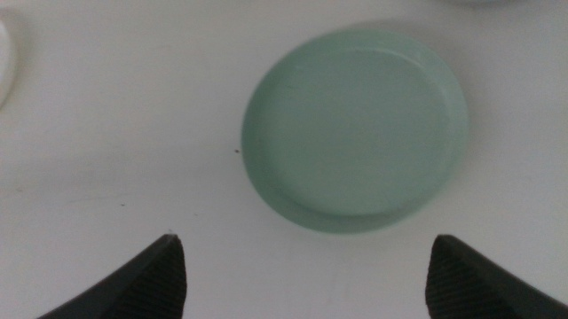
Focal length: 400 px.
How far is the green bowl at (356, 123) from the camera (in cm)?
33.7
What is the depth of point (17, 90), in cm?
48.0
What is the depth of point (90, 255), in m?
0.374
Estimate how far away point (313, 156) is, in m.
0.350
